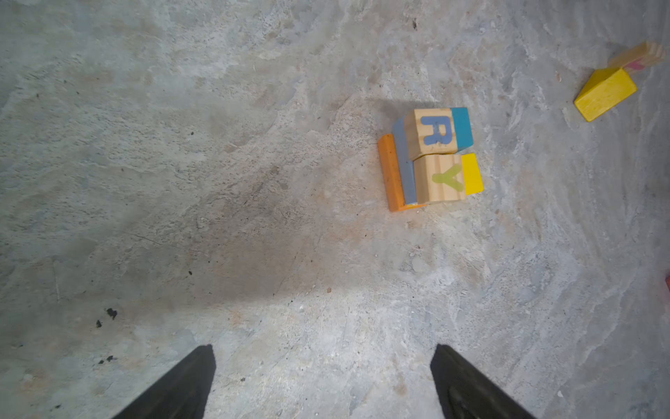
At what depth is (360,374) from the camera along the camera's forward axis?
0.596ft

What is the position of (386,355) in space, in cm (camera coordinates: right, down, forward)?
(5.0, 9.9, 18.8)

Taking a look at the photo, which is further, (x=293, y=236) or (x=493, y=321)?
(x=493, y=321)

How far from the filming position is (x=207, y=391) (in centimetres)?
8.6

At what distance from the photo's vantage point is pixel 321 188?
186 millimetres

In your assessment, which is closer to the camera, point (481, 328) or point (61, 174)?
point (61, 174)

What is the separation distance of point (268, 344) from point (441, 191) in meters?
0.156

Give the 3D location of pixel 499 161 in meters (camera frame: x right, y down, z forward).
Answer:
(0.171, -0.056, 0.229)

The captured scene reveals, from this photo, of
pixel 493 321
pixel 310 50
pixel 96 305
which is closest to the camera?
pixel 96 305

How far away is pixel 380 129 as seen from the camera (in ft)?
0.662

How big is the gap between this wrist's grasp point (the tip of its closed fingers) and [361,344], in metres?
0.102

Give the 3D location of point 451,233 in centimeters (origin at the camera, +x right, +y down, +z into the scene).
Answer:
(11.4, 0.9, 21.0)

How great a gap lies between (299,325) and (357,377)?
60mm

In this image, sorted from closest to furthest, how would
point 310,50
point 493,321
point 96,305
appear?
point 96,305 < point 310,50 < point 493,321

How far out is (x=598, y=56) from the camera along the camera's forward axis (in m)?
0.272

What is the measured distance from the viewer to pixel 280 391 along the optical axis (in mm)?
168

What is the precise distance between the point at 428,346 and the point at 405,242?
0.083 meters

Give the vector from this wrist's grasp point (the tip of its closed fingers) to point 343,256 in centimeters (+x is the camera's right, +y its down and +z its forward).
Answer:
(1.6, -2.6, 9.2)

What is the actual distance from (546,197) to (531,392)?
0.176 m

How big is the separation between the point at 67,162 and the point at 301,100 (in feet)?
0.526

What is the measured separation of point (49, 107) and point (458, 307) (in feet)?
1.083

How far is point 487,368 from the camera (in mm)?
208

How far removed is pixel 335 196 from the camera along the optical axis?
188 mm

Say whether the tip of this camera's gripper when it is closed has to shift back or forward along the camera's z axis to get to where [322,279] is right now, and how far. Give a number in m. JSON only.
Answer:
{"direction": "forward", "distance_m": 0.087}

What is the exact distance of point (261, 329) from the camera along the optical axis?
0.168 metres

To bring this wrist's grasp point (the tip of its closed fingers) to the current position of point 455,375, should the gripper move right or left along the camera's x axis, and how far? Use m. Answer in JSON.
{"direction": "right", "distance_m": 0.045}

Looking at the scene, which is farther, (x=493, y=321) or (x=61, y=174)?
(x=493, y=321)
